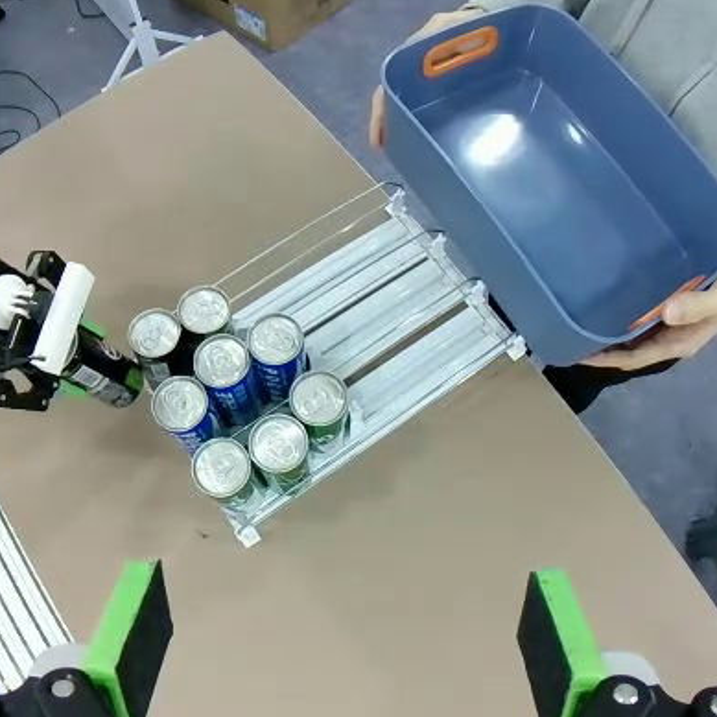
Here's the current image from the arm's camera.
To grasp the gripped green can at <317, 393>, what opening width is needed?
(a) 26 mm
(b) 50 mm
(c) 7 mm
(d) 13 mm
(b)
